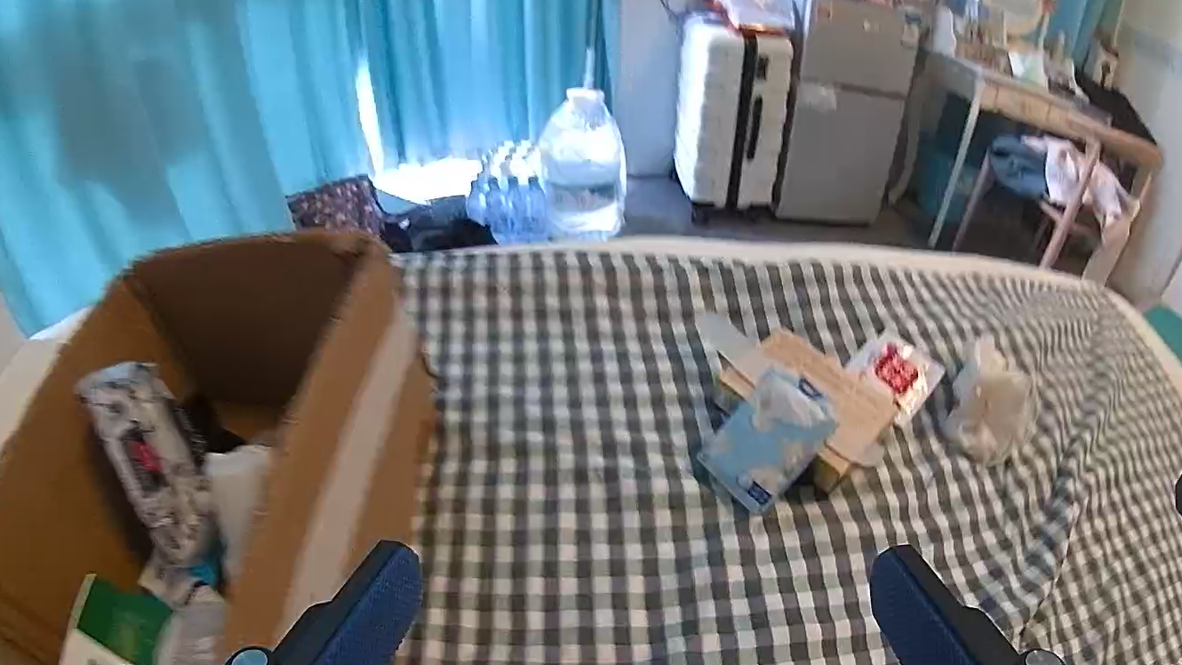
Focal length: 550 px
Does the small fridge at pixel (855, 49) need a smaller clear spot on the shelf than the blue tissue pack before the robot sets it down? No.
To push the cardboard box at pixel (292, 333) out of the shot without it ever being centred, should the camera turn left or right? Right.
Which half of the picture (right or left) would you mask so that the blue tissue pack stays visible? Left.
